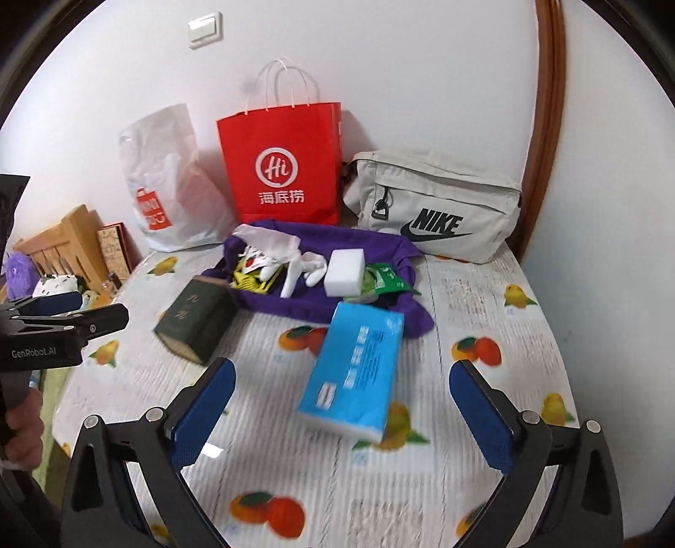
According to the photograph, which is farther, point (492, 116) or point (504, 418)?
point (492, 116)

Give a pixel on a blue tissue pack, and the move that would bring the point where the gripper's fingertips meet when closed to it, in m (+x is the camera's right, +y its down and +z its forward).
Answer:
(355,371), offset (0.011, 0.053, 0.134)

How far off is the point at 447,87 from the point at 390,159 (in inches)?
10.09

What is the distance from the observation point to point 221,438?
252 mm

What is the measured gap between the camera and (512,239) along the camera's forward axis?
0.631 meters

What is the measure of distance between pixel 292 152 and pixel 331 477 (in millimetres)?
511

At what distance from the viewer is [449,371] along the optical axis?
32.0 centimetres

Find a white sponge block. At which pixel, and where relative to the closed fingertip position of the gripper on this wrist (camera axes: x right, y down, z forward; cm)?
(344, 269), offset (0.1, -6.2, 25.2)

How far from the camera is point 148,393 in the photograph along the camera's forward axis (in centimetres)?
28.1

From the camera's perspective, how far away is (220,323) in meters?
0.352

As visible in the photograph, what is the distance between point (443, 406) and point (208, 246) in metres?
0.562

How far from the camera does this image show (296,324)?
0.383 m

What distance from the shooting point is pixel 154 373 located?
30.8 centimetres

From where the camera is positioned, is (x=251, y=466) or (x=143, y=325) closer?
(x=251, y=466)

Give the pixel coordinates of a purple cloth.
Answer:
(371, 244)

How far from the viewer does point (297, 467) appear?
0.234 metres

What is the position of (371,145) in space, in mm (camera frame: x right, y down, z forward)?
(64, -323, 528)

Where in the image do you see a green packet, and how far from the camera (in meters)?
(383, 280), 0.397 meters

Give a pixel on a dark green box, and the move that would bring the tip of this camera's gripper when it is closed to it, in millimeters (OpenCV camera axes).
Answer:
[198, 320], offset (-197, 9, 182)

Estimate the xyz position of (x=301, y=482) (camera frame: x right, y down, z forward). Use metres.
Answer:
(-0.046, 0.213, 0.221)

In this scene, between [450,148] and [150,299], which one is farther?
[450,148]

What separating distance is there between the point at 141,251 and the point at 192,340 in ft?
2.410

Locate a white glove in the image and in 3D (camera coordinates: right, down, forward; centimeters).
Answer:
(291, 275), at (-8.1, -1.7, 40.3)
